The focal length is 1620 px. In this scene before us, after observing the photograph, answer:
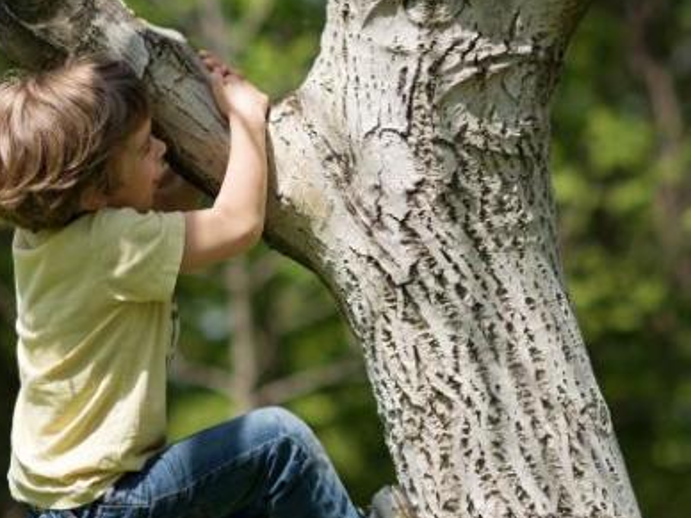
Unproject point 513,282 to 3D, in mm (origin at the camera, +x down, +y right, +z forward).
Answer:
(45, 328, 3149)

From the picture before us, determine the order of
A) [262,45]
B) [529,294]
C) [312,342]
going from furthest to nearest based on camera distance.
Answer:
[312,342], [262,45], [529,294]

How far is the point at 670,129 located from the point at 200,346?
6660 millimetres

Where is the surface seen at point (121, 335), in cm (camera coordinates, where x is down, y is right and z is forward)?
(16, -46, 339)

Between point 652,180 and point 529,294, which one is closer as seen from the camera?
point 529,294

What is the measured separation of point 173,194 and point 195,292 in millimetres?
15223

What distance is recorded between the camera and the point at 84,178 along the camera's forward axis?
10.9 ft

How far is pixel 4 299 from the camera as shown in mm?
15076

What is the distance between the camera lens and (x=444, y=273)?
313 centimetres

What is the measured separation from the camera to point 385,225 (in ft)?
10.4

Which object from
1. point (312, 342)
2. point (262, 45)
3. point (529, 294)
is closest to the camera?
point (529, 294)

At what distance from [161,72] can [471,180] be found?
67cm

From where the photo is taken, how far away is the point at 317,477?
3.39 meters

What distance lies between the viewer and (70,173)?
3.30 metres

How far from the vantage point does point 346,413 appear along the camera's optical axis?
18.3m

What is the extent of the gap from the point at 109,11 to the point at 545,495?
4.28ft

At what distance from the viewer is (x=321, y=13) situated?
16.2 m

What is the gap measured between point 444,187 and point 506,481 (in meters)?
0.58

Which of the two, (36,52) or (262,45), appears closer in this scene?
(36,52)

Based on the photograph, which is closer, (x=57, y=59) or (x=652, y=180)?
(x=57, y=59)

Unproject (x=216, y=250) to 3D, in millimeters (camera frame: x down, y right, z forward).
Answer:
(-17, -252, 3239)

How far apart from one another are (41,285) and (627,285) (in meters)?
12.5

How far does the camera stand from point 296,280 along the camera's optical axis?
1585cm
